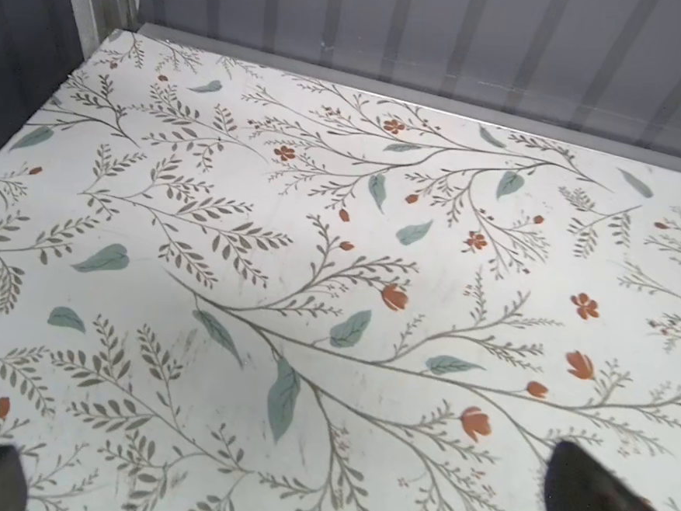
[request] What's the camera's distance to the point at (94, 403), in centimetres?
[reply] It's 25.8 centimetres away.
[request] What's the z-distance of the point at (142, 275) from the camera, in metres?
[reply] Approximately 0.301 metres.
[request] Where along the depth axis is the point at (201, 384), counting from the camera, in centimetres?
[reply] That's 27.4 centimetres.
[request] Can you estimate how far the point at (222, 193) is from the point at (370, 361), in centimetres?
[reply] Straight line: 13.9 centimetres.
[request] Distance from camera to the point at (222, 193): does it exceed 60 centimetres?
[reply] no
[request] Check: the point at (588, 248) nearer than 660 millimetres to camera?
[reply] yes
